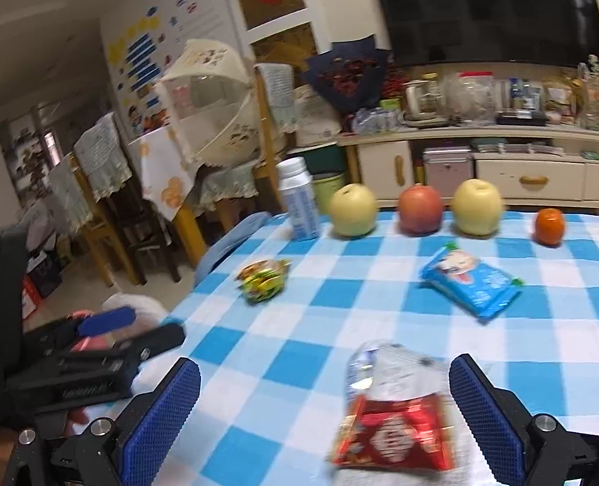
The blue snack bag at (471, 283) and the red packet at (393, 441) are 0.204 m apart.
In this image, the depth of the blue snack bag at (471, 283) is roughly 0.284 m.
Compared with the red packet at (393, 441), the spot at pixel (194, 226) is farther from the lens by 1.390 m.
The camera is separated from the spot at pixel (124, 142) by 1.200 m.
The spot at pixel (488, 281) has a depth from the camera of 0.278 m.
